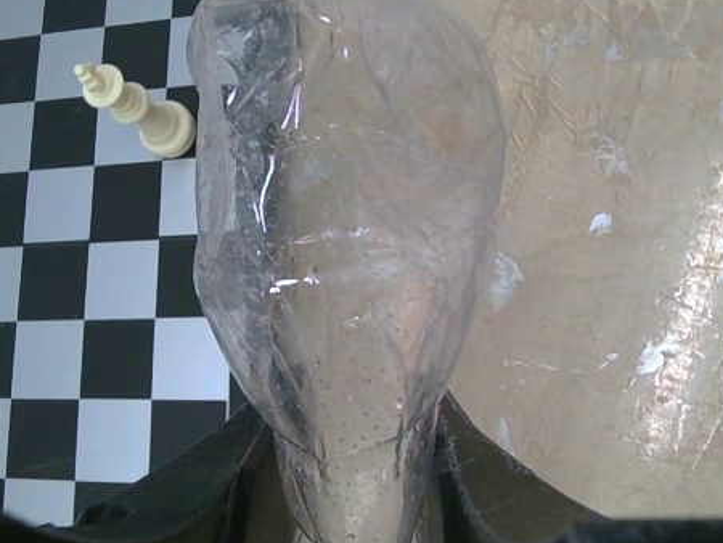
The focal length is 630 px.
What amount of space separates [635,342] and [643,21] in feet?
0.463

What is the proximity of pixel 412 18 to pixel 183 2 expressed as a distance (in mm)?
257

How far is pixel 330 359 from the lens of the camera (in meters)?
0.080

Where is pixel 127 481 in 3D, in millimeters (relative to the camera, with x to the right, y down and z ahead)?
(-100, 90, 271)

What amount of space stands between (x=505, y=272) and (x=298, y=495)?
7.50 inches

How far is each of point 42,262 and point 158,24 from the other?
125mm

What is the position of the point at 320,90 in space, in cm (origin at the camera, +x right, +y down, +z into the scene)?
(-0.5, -2.2, 7.7)

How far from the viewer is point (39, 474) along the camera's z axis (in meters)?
0.281

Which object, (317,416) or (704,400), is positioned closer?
(317,416)

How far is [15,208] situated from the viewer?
306 millimetres

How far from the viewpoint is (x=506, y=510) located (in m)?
0.069

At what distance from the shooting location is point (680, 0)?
0.267 m

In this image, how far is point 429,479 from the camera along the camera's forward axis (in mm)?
91

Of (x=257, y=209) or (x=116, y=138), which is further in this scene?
(x=116, y=138)

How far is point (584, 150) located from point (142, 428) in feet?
0.739

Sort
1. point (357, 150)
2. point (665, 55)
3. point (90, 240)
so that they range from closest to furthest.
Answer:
point (357, 150) → point (665, 55) → point (90, 240)

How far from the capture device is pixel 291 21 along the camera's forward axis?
78 millimetres

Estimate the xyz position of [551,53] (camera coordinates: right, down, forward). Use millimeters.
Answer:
(85, -97, 277)

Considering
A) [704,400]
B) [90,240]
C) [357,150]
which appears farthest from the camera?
[90,240]

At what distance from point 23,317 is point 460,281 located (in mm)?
271

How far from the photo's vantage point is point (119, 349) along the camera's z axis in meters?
0.281

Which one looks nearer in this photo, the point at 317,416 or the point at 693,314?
the point at 317,416

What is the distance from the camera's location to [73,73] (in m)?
0.311
